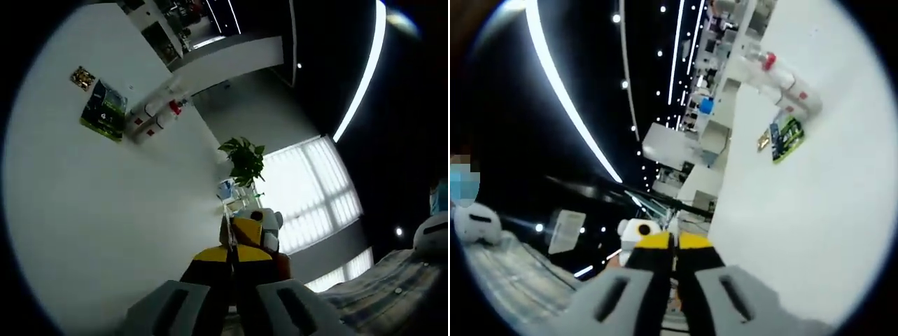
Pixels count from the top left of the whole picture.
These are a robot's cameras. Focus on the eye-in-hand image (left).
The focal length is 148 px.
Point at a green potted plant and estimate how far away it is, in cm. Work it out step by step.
Position in the image: (243, 159)
Opposite edges: (237, 138), (254, 177)
Size in the image = √((254 - 237)² + (177 - 138)²) = 43 px
Physical size ≈ 32.8 cm
Depth = focal length × physical size / size in the image = 148 × 32.8 / 43 = 112.9 cm
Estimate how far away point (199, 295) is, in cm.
4.8
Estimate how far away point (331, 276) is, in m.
1.71
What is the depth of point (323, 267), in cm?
181.5
